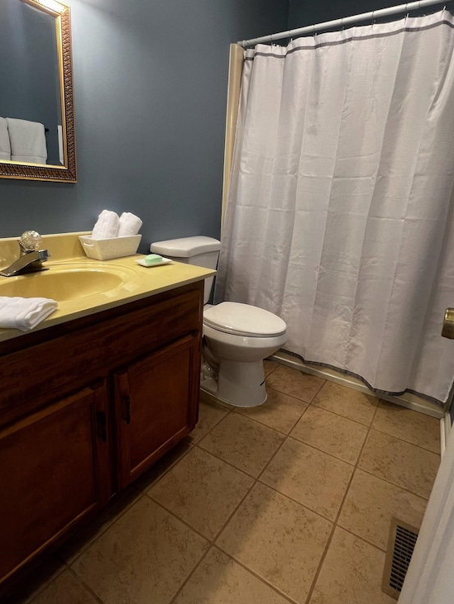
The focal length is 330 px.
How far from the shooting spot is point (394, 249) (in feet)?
5.43

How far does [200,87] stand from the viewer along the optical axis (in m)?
1.66

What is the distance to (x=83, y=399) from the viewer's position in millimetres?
915

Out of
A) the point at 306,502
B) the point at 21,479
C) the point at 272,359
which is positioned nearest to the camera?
the point at 21,479

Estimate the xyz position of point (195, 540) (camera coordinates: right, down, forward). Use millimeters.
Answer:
(-105, 789, 1135)

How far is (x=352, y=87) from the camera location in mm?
1597

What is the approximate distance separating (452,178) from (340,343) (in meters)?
1.00

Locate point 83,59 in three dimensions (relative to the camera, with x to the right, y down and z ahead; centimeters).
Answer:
(-52, -89, 116)

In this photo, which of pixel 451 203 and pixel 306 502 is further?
pixel 451 203

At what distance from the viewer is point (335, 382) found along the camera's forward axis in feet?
6.78

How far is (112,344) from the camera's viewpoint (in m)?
0.95

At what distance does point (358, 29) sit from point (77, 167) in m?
1.46

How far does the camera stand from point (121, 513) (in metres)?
1.21

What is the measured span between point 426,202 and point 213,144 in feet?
3.75

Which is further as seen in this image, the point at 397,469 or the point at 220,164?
the point at 220,164

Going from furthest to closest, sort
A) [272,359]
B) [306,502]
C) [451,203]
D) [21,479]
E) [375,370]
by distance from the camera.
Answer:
1. [272,359]
2. [375,370]
3. [451,203]
4. [306,502]
5. [21,479]

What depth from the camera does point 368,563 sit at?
3.63 ft

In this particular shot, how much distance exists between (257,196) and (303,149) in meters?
0.36

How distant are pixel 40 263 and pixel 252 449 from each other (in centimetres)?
116

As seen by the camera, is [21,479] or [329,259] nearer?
[21,479]

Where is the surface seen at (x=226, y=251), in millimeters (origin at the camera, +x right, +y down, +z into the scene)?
(-6, -337, 2166)

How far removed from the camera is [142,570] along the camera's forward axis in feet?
3.42

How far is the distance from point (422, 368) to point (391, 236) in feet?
2.39
